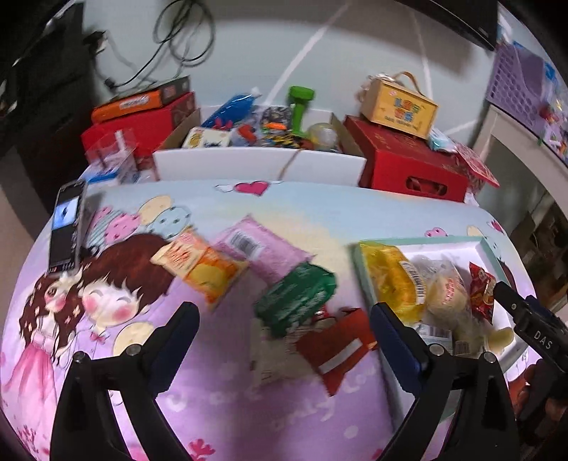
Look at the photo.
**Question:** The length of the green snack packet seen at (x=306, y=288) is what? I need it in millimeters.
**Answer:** About 73 millimeters.

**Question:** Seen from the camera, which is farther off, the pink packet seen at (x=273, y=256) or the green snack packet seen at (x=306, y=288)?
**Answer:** The pink packet.

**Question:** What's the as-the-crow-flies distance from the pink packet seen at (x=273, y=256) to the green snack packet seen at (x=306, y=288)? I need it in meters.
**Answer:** About 0.053 meters.

